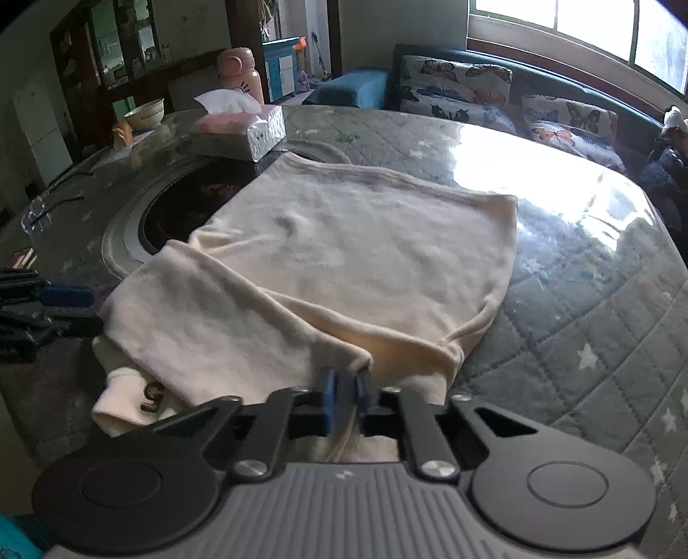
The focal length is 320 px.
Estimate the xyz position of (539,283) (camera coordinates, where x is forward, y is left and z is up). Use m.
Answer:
(0.233, -0.163, 0.013)

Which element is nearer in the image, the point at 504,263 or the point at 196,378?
the point at 196,378

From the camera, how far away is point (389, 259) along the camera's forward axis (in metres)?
0.25

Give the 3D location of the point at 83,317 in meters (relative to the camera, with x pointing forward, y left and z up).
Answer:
(0.183, 0.200, -0.014)

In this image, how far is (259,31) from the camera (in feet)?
5.86

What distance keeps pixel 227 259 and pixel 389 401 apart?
213 mm

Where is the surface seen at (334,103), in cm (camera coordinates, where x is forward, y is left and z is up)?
(114.2, 4.4, 80.2)

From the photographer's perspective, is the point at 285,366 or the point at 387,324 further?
the point at 387,324

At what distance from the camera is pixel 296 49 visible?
270.7cm

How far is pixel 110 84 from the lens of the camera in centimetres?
251.8

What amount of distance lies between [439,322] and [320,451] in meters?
0.11

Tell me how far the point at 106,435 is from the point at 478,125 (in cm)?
168.8

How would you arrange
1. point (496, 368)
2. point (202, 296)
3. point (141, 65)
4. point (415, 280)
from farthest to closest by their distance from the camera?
1. point (141, 65)
2. point (415, 280)
3. point (202, 296)
4. point (496, 368)

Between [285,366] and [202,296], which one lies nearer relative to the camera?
[285,366]

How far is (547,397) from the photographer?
0.557 feet

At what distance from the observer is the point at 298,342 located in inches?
6.51

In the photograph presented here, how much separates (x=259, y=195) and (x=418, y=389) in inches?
10.70

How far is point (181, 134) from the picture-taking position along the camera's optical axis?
539 millimetres

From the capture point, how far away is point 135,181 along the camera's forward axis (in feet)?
1.35

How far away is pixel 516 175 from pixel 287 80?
3.36 m

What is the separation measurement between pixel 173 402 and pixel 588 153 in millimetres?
1777

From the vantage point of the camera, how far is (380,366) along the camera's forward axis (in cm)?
16.7

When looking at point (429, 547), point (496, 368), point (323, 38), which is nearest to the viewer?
point (429, 547)
